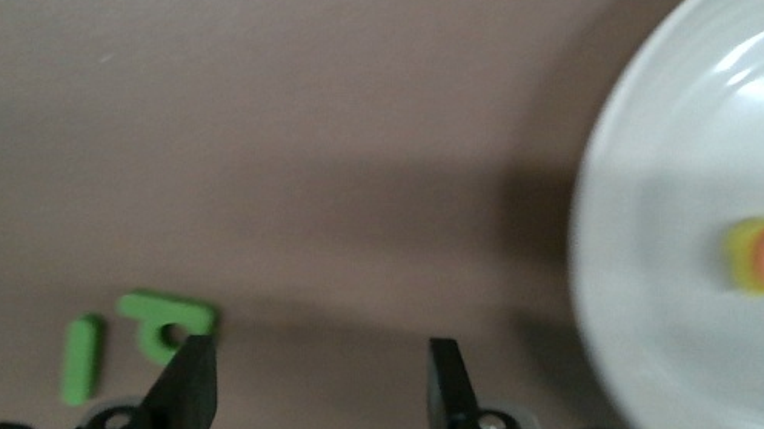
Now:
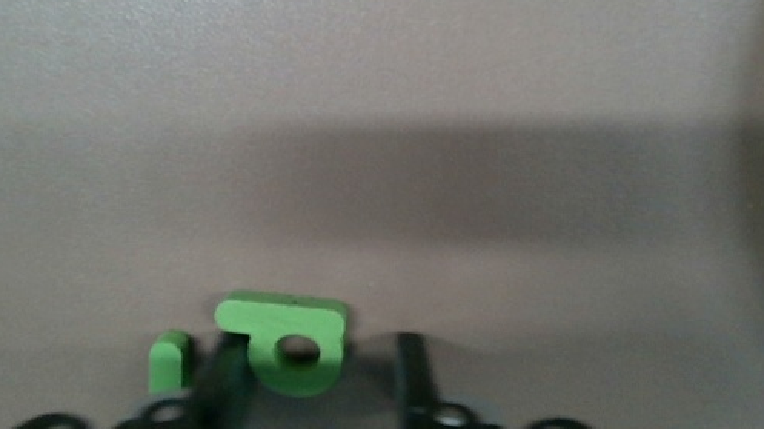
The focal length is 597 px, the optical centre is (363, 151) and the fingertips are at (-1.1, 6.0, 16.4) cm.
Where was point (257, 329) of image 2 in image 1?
[147, 318]
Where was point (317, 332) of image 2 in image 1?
[191, 323]
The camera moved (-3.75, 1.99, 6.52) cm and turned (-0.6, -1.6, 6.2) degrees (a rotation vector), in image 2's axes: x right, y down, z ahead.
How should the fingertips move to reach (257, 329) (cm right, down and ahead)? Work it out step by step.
Match in image 1: (147, 318)
Lens distortion: small
With the camera's turn undone = (147, 318) rotated by (0.6, 1.6, -6.2) degrees = (185, 331)
Parallax in x = 185 - 257 = -72 px
Pixels from centre = 185 - 363 = -178 px
Depth = (focal length × move right - pixels from centre × move ahead) / parallax = (597 × (-3.75) - (-178) × 6.52) / (-72) = (-2238.75 - (-1160.56)) / (-72) = -1078.19 / (-72) = 15.0 cm
Right of the camera = (x - centre x) × depth / focal length = (257 - 363) × 15.0 / 597 = -2.7 cm
Down from the camera = (y - centre y) × depth / focal length = (329 - 151) × 15.0 / 597 = 4.5 cm
From the fingertips = (right, down, depth) - fingertips = (-2.7, 4.5, 15.0) - (-1.1, 6.0, 16.4) = (-1.6, -1.5, -1.4) cm
Between the fingers? maybe
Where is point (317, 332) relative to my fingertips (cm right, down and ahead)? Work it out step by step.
Match in image 1: (191, 323)
Lens distortion: small
With the camera's turn undone = (191, 323) rotated by (0.6, 1.6, -6.2) degrees = (228, 332)
Parallax in x = 228 - 317 = -89 px
Pixels from centre = 228 - 363 = -135 px
Depth = (focal length × move right - pixels from centre × move ahead) / parallax = (597 × (-3.75) - (-135) × 6.52) / (-89) = (-2238.75 - (-880.2)) / (-89) = -1358.55 / (-89) = 15.3 cm
Right of the camera = (x - centre x) × depth / focal length = (317 - 363) × 15.3 / 597 = -1.2 cm
Down from the camera = (y - centre y) × depth / focal length = (332 - 151) × 15.3 / 597 = 4.6 cm
From the fingertips = (right, down, depth) - fingertips = (-1.2, 4.6, 15.3) - (-1.1, 6.0, 16.4) = (-0.1, -1.4, -1.1) cm
Between the fingers? maybe
